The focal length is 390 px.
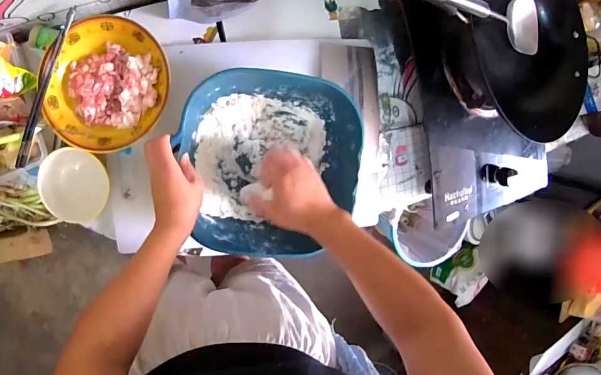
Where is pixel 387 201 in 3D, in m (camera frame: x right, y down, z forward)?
(0.159, 0.027, 0.697)

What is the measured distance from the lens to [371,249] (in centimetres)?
42.3

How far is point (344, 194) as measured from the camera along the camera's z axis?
22.05 inches

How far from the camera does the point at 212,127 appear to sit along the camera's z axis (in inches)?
21.91

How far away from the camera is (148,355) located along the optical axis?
391mm

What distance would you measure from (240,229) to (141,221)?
0.157 metres

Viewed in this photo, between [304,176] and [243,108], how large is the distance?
0.148 m

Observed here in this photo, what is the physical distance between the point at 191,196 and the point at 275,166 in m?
0.118

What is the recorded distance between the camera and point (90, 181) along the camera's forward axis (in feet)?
1.748

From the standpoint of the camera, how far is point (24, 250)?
962mm

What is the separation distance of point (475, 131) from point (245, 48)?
1.380ft

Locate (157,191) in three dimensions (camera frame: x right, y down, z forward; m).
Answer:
(-0.175, 0.006, 0.453)

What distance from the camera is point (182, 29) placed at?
54.2cm

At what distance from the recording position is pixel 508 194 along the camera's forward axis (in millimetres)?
688

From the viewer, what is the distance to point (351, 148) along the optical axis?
560 millimetres

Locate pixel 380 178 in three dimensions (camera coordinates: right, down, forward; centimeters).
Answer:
(14.4, -1.4, 68.8)
